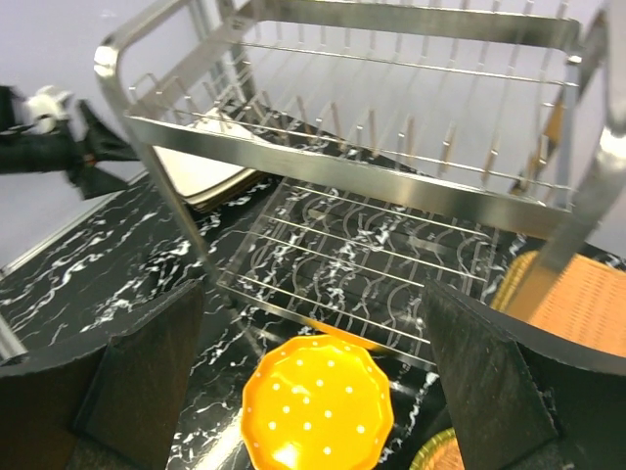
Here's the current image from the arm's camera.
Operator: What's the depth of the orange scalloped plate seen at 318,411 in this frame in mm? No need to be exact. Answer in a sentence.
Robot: In camera coordinates, the orange scalloped plate seen at 318,411 has a depth of 494 millimeters.
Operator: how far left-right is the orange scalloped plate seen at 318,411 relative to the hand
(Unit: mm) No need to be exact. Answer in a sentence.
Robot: The lateral move that lines the hand up with the orange scalloped plate seen at 318,411 is 4 millimeters right.
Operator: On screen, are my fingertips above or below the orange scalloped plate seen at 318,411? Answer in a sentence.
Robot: In the shot, the fingertips are above the orange scalloped plate seen at 318,411.
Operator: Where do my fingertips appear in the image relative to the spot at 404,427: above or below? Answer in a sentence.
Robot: The fingertips appear above the spot at 404,427 in the image.
